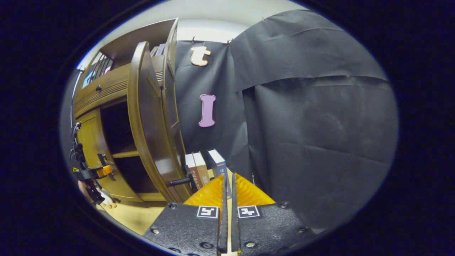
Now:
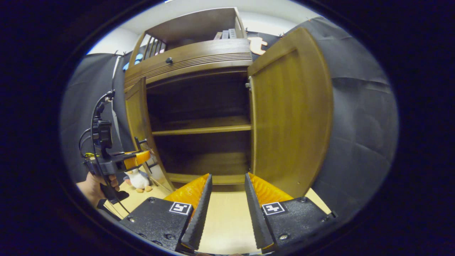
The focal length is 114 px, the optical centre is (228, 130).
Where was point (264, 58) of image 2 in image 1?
[151, 81]
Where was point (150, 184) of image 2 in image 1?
[113, 201]
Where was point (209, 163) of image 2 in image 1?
[152, 181]
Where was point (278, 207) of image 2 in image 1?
on the gripper
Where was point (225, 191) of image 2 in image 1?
hidden
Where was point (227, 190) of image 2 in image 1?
hidden
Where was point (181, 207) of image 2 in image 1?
on the gripper
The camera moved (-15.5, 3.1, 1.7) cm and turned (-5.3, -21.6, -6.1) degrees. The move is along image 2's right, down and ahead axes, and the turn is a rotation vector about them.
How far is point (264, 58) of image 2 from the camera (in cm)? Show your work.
Same point in image 1: (151, 81)
Lens distortion: too large to triangulate
Depth by eye ≈ 19.7 cm
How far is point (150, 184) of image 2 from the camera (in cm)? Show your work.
Same point in image 1: (113, 201)
Lens distortion: too large to triangulate
Depth by eye ≈ 54.2 cm
